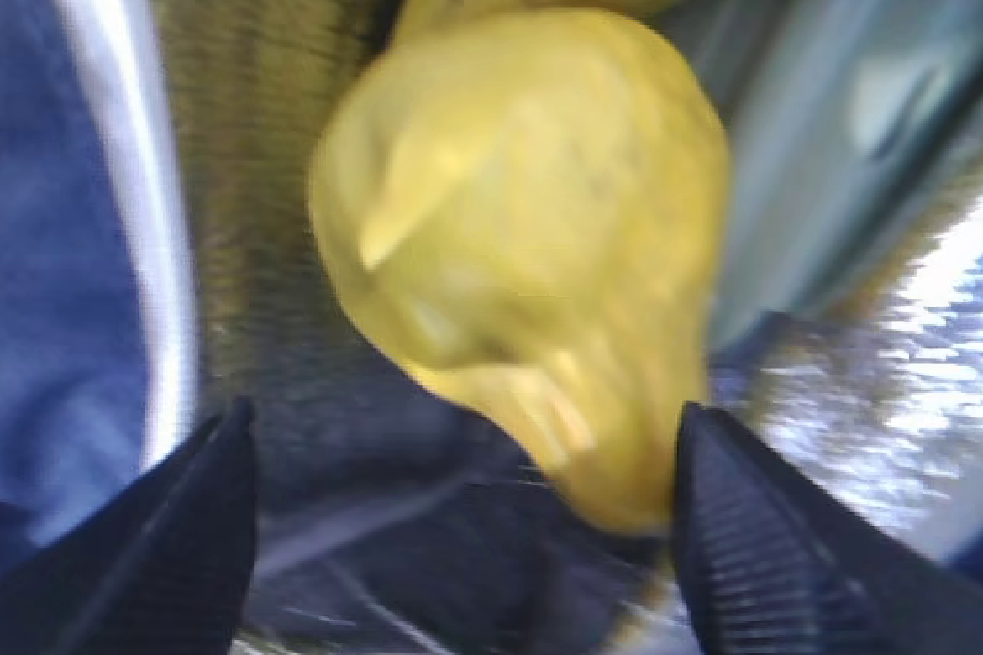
1. What's the hand-relative offset to the yellow pear @ (531, 237)? Use m.
The move is 0.010 m right, 0.034 m up and 0.003 m forward.
